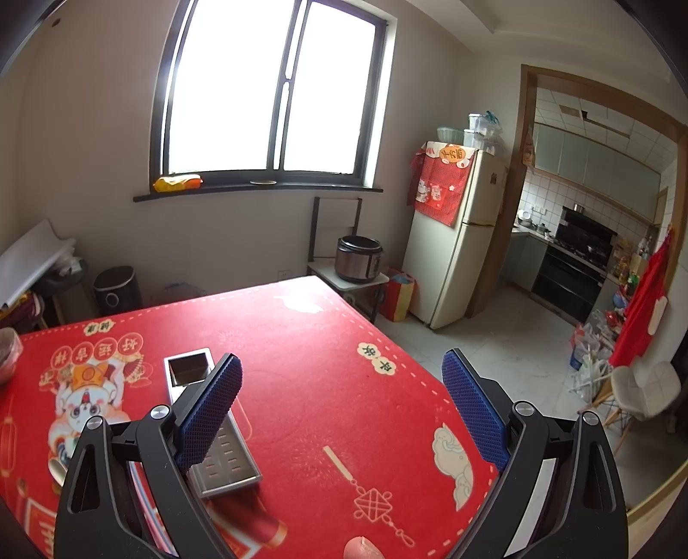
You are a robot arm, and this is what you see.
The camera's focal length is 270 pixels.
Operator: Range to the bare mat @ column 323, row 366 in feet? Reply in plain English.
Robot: Its depth is about 1.8 ft.
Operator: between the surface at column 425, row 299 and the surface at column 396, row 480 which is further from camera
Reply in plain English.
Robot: The more distant is the surface at column 425, row 299.
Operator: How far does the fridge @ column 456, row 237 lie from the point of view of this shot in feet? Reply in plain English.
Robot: That's 5.3 ft.
